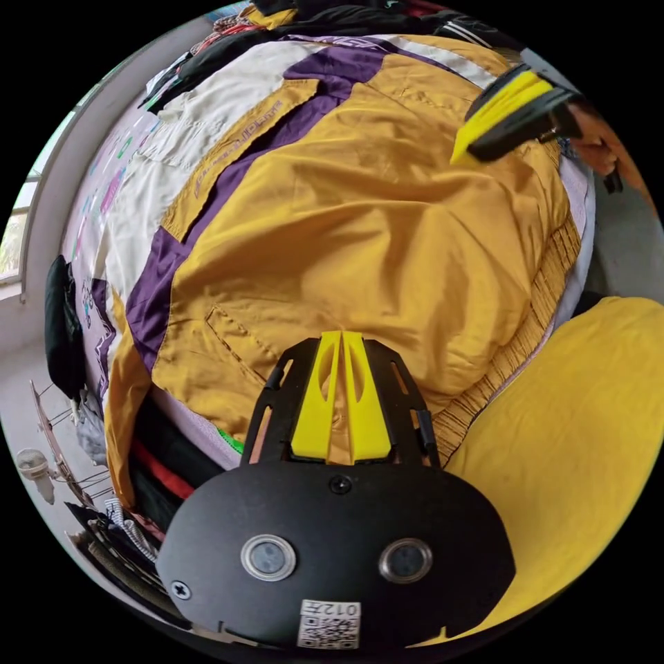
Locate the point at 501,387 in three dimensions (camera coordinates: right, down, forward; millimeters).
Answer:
(204, 61, 181)

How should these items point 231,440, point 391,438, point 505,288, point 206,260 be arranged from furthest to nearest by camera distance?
point 231,440
point 206,260
point 505,288
point 391,438

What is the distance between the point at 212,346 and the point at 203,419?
5.07 inches

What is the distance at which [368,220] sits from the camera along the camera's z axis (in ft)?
0.505

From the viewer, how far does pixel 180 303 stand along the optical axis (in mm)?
209

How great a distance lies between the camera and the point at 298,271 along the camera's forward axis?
18.9 cm

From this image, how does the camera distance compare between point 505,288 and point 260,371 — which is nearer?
point 505,288

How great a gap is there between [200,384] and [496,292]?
1.191ft

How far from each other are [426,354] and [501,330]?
75 millimetres

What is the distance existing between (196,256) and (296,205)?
0.422ft

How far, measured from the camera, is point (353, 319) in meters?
0.180

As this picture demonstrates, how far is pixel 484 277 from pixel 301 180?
0.192m

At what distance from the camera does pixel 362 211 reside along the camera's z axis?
152 mm

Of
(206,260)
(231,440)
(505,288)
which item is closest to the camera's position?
(505,288)

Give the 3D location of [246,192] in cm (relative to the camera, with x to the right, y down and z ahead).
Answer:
(-9.4, -15.3, 15.9)

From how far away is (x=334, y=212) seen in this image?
0.153 metres

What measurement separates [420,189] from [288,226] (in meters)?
0.142

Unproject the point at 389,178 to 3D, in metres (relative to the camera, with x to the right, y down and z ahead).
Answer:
(0.055, -0.160, 0.152)

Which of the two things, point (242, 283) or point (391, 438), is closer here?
point (391, 438)

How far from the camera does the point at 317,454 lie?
2.39 inches

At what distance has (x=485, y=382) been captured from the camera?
179 mm

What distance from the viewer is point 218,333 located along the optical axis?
0.703 feet
